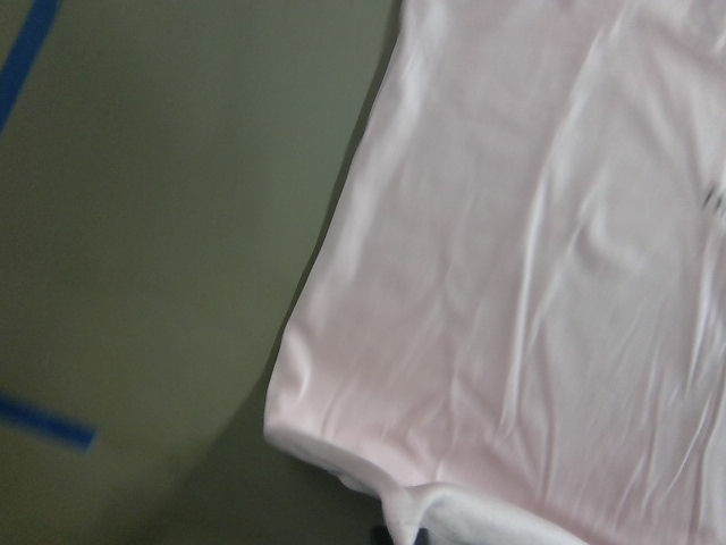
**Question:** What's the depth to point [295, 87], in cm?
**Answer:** 26

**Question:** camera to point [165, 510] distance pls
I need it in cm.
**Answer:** 25

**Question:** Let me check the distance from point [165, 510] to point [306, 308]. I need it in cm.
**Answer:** 12

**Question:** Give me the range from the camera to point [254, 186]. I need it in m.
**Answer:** 0.26

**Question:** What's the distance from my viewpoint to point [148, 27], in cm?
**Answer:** 24

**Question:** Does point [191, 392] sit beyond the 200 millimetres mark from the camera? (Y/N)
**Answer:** Y

